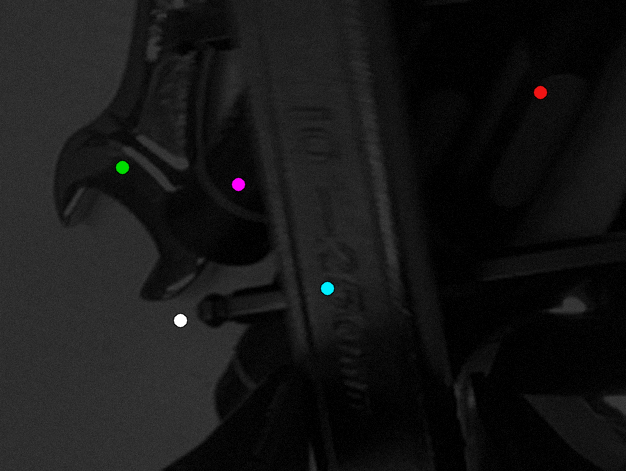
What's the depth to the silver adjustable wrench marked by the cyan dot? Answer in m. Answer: 0.129 m.
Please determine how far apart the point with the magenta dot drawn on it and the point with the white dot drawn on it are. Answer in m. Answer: 0.052 m.
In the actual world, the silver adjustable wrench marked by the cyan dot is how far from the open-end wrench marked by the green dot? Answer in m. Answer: 0.059 m.
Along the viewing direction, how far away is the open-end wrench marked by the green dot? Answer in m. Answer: 0.172 m.
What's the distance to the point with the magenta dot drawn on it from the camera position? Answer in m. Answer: 0.144 m.
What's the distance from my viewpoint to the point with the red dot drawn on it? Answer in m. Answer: 0.120 m.
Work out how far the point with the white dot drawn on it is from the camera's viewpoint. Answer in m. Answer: 0.188 m.
